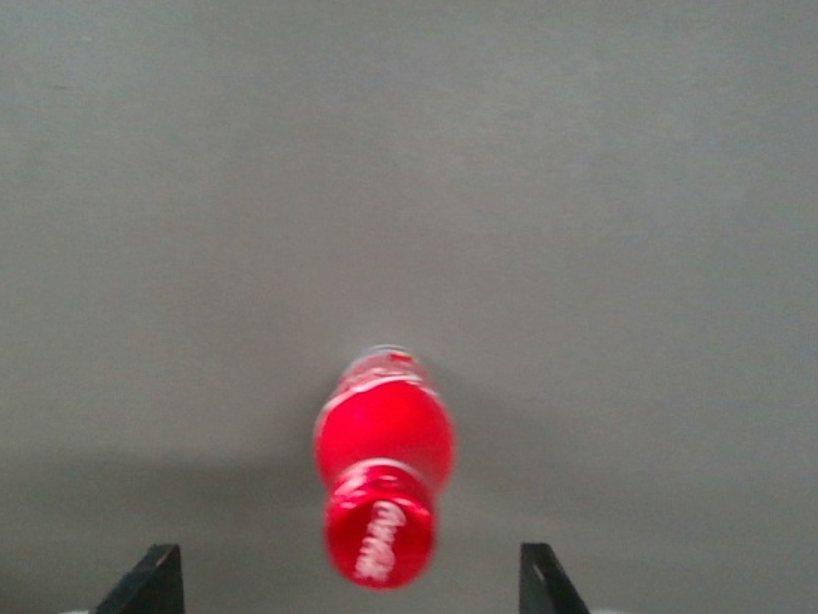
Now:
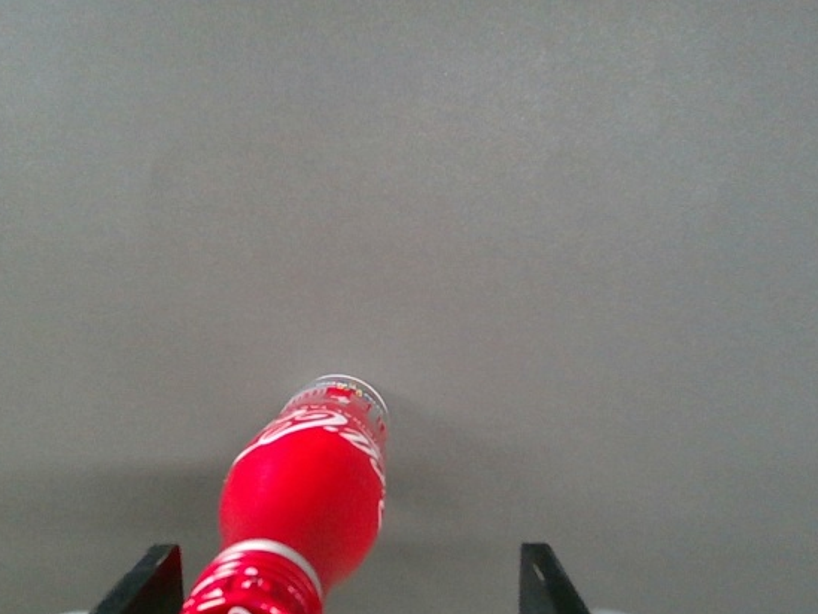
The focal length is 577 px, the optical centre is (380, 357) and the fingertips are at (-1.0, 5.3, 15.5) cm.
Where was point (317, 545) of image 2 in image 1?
[424, 465]
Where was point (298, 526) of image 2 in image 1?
[408, 451]
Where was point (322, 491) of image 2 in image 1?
[416, 429]
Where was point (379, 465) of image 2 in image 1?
[447, 418]
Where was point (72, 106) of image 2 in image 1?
[161, 85]
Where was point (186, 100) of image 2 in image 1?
[268, 85]
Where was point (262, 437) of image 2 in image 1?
[352, 388]
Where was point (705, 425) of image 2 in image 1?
[720, 408]
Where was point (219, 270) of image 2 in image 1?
[288, 244]
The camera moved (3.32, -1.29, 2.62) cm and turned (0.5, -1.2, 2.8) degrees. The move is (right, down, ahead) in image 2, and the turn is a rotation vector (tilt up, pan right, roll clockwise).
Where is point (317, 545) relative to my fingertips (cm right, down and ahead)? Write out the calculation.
Same point in image 1: (424, 465)
Lens distortion: small
Corrected for the turn = (424, 465) rotated by (-0.5, 1.2, -2.8) degrees = (442, 468)
Shift in x = 442 - 317 = 125 px
Pixels from centre = 442 - 380 = 62 px
Depth = (focal length * move right - pixels from centre * move ahead) / shift = (577 * 3.32 - 62 * 2.62) / 125 = (1915.64 - 162.44) / 125 = 1753.2 / 125 = 14.0 cm
Right of the camera = (x - centre x) * depth / focal length = (317 - 380) * 14.0 / 577 = -1.5 cm
Down from the camera = (y - centre y) * depth / focal length = (545 - 357) * 14.0 / 577 = 4.6 cm
From the fingertips = (right, down, depth) - fingertips = (-1.5, 4.6, 14.0) - (-1.0, 5.3, 15.5) = (-0.5, -0.7, -1.5) cm
Is that point where the fingertips would close? yes
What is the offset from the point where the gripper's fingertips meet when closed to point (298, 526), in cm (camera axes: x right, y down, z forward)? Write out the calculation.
Same point in image 1: (408, 451)
Lens distortion: small
Corrected for the turn = (408, 451) rotated by (-0.5, 1.2, -2.8) degrees = (425, 455)
Shift in x = 425 - 298 = 127 px
Pixels from centre = 425 - 380 = 45 px
Depth = (focal length * move right - pixels from centre * move ahead) / shift = (577 * 3.32 - 45 * 2.62) / 127 = (1915.64 - 117.9) / 127 = 1797.74 / 127 = 14.2 cm
Right of the camera = (x - centre x) * depth / focal length = (298 - 380) * 14.2 / 577 = -2.0 cm
Down from the camera = (y - centre y) * depth / focal length = (526 - 357) * 14.2 / 577 = 4.2 cm
From the fingertips = (right, down, depth) - fingertips = (-2.0, 4.2, 14.2) - (-1.0, 5.3, 15.5) = (-1.0, -1.1, -1.3) cm
Is that point where the fingertips would close? maybe
